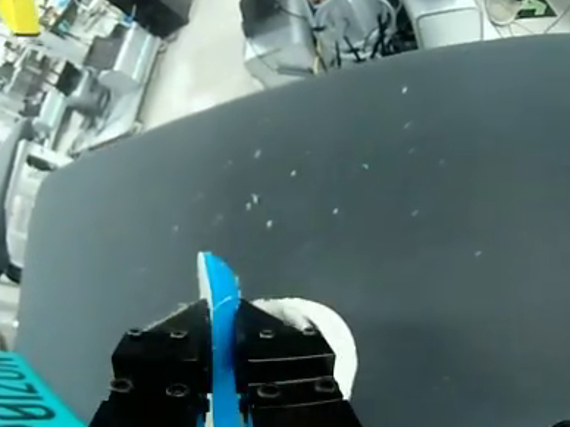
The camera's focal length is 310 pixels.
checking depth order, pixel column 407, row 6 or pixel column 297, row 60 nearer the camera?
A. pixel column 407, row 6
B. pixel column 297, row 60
A.
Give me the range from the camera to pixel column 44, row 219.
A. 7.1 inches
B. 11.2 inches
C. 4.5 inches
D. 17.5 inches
D.
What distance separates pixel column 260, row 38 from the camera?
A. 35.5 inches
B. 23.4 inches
A.
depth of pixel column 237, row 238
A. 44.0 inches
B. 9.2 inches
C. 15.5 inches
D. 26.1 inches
B.
